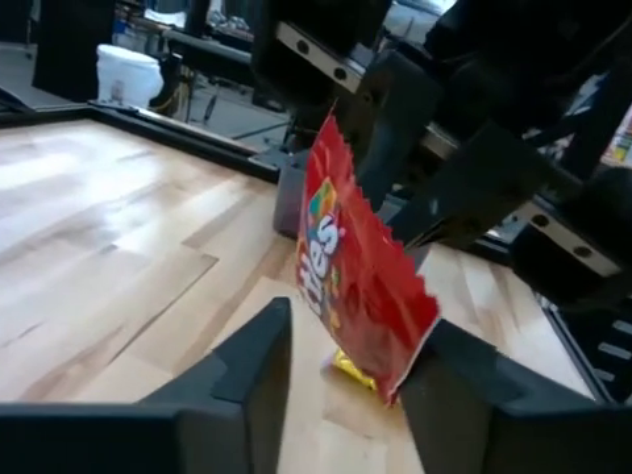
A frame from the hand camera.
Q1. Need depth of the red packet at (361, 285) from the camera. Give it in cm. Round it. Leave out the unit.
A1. 9

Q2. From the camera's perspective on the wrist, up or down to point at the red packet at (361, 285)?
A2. up

